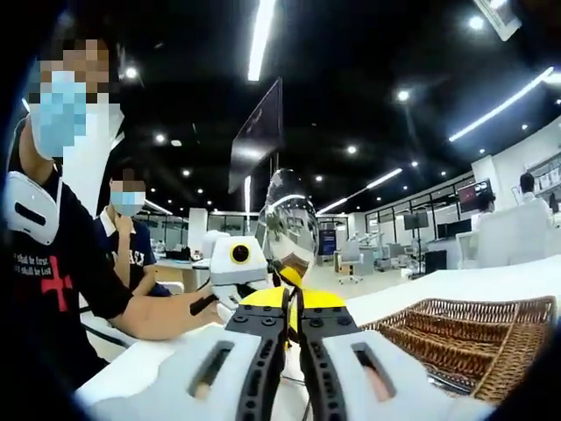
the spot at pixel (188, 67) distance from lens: 1.54 m
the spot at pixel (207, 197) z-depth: 5.47 m
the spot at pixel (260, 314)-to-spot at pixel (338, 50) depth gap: 1.44 m
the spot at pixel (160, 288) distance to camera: 0.70 m
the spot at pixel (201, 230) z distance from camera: 5.44 m
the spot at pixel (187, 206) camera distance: 5.50 m
